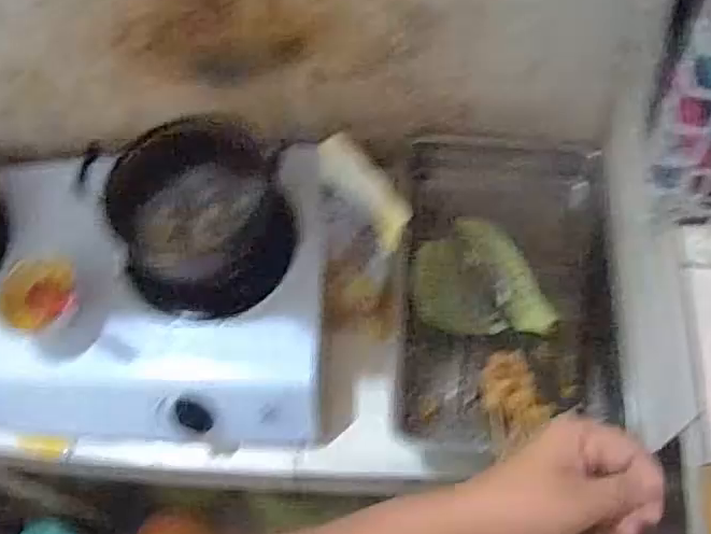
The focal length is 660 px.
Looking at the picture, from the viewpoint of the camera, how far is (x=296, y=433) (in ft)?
2.426

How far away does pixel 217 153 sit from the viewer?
2.502 ft

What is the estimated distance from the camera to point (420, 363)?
2.544 ft

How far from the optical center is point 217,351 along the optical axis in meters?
0.728

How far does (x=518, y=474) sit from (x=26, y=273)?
26.22 inches

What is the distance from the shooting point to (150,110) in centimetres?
86.3

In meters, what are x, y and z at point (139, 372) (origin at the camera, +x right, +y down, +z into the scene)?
(-0.253, 0.118, 0.735)

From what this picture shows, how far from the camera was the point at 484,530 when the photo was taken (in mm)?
305

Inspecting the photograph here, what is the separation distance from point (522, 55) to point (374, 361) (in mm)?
399

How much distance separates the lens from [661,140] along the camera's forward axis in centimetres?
54.1

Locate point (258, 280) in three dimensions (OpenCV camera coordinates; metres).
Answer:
(-0.110, 0.015, 0.744)

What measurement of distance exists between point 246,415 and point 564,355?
0.377m

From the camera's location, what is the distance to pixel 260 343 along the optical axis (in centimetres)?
72.4

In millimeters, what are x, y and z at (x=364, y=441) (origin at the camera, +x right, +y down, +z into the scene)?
(9, 199, 739)

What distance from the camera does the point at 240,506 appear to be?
1.146 metres
